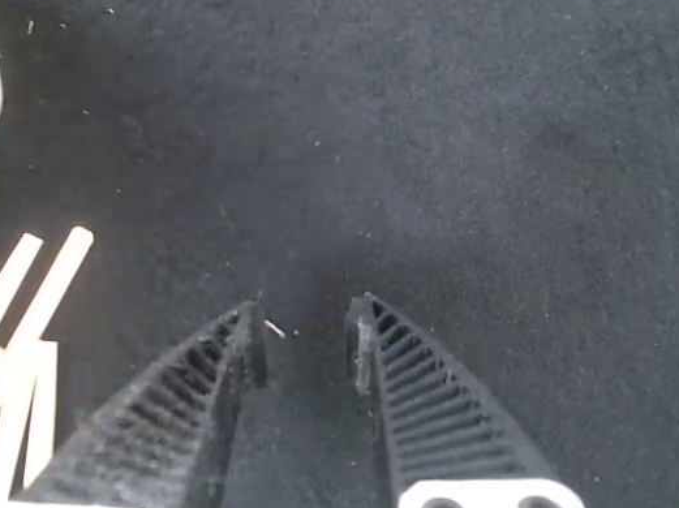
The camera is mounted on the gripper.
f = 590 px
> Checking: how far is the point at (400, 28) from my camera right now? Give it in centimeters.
16.5 centimeters from the camera.
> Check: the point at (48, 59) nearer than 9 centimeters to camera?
No.
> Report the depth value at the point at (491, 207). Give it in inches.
Around 6.2 inches.
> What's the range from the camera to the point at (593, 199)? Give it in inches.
About 6.2 inches from the camera.
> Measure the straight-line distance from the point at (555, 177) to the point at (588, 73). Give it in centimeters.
Somewhere around 3.2 centimeters.
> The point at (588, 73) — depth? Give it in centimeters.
16.5 centimeters, roughly.
